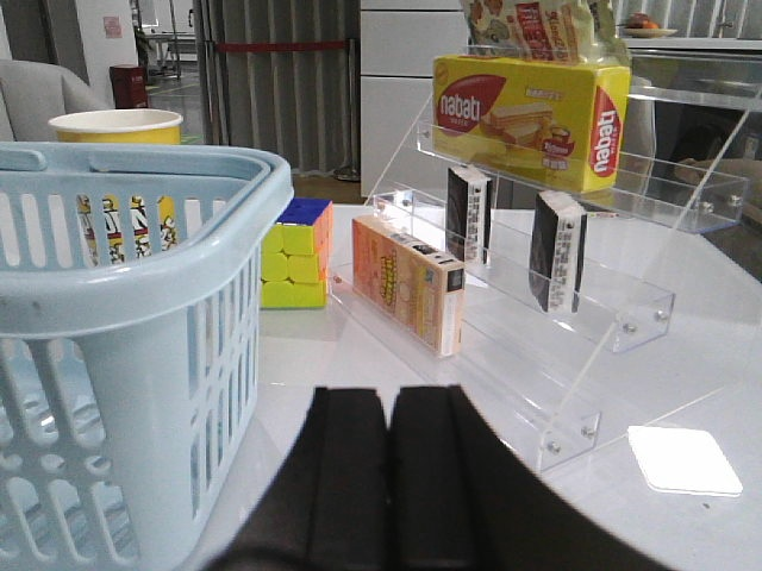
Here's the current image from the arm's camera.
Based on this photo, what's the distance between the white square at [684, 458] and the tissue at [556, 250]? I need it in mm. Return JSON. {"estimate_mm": 161}
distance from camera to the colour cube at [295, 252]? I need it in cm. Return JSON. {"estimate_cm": 55.6}
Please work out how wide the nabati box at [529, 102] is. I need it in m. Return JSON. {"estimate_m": 0.089}
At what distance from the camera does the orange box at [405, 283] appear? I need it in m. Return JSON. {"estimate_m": 0.516}
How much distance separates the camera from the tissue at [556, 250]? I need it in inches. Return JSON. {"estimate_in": 15.8}
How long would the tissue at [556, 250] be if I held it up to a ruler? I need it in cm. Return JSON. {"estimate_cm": 8.5}
